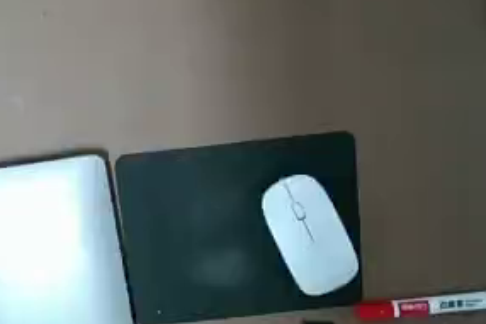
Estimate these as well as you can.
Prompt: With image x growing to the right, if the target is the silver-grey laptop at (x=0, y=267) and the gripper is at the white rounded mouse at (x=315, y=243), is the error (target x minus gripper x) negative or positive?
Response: negative

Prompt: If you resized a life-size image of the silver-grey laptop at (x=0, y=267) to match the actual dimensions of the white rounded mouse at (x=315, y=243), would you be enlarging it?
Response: no

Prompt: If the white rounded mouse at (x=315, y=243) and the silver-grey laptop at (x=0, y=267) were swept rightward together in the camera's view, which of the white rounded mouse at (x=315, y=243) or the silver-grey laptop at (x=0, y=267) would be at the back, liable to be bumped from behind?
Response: the silver-grey laptop

